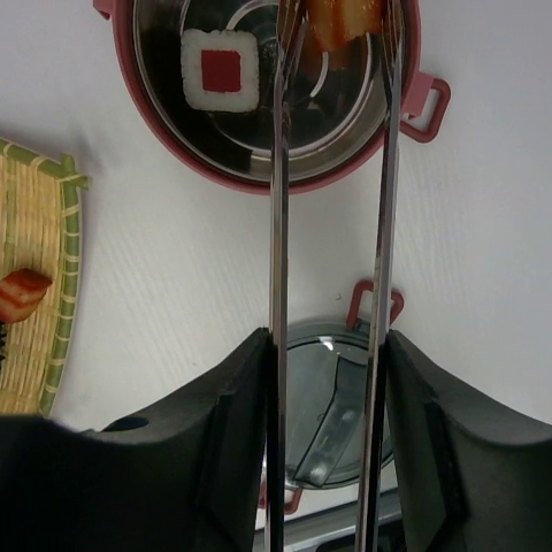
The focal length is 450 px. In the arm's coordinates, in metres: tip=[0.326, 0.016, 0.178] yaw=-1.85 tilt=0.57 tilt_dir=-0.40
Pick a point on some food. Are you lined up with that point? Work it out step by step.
Food: pixel (20, 292)
Going straight down, the gripper lands at: (311, 236)
Offset right in the image ≈ -0.183 m
Offset up in the image ≈ -0.023 m
Image right, in the arm's axes = (cos(yaw), sin(yaw)) = (cos(-1.85), sin(-1.85)) = (-0.276, -0.961)
Image up, in the arm's axes = (-sin(yaw), cos(yaw)) = (0.961, -0.276)
Move = offset right × image right + offset up × image up = -0.183 × (-0.276, -0.961) + (-0.023) × (0.961, -0.276) = (0.028, 0.182) m
Target = tip + move = (0.326, 0.016) + (0.028, 0.182) = (0.354, 0.198) m
Distance to move = √(0.028² + 0.182²) = 0.184 m
Lined up (within 0.02 m)? 0.184 ≥ 0.02, so no
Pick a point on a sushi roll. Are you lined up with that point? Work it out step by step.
Sushi roll: pixel (219, 58)
Going straight down, the gripper lands at: (311, 236)
Offset right in the image ≈ -0.048 m
Offset up in the image ≈ 0.107 m
Image right, in the arm's axes = (cos(yaw), sin(yaw)) = (cos(-1.85), sin(-1.85)) = (-0.276, -0.961)
Image up, in the arm's axes = (-sin(yaw), cos(yaw)) = (0.961, -0.276)
Move = offset right × image right + offset up × image up = -0.048 × (-0.276, -0.961) + 0.107 × (0.961, -0.276) = (0.116, 0.017) m
Target = tip + move = (0.326, 0.016) + (0.116, 0.017) = (0.442, 0.033) m
Distance to move = √(0.116² + 0.017²) = 0.117 m
Lined up (within 0.02 m)? 0.117 ≥ 0.02, so no
